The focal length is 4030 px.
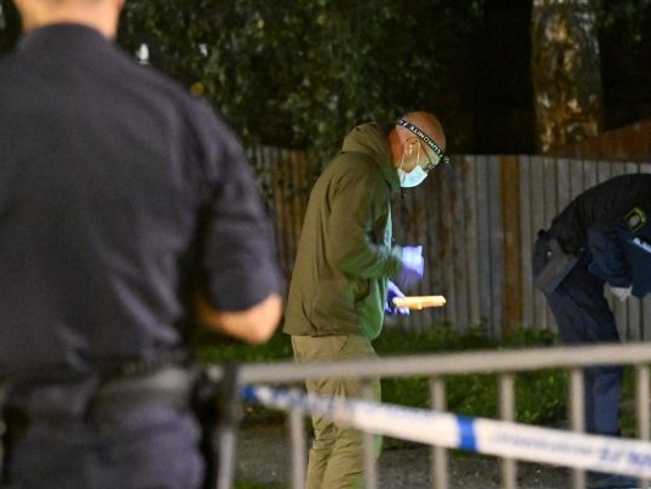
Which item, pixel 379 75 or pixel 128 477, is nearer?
pixel 128 477

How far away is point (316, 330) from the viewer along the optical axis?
49.5 feet

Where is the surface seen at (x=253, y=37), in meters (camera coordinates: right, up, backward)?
(-0.50, 1.43, -27.84)

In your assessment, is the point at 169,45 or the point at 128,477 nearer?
the point at 128,477

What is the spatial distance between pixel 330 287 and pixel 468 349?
41.2ft

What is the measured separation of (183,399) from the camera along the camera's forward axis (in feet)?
25.9

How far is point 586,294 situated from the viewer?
18.7 m

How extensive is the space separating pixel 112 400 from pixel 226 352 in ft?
65.7

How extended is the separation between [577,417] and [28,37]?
2471 mm

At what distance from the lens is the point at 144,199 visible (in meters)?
7.58

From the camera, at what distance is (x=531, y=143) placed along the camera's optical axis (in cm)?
4235

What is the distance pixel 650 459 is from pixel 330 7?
1793cm

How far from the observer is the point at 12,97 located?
24.9 ft

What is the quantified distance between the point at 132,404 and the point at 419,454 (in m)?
12.1

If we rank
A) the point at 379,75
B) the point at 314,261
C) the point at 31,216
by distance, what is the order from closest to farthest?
the point at 31,216, the point at 314,261, the point at 379,75

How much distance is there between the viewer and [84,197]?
751 cm

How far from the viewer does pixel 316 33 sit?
91.3 ft

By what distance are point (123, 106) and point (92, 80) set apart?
0.09 meters

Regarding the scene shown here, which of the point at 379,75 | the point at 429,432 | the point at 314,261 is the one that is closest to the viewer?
the point at 429,432

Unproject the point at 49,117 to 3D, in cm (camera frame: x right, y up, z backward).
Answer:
(-52, 24, -755)

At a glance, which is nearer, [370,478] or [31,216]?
[31,216]

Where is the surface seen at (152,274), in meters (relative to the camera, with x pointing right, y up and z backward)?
(-0.33, -0.06, -7.67)

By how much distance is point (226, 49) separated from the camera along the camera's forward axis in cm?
2825
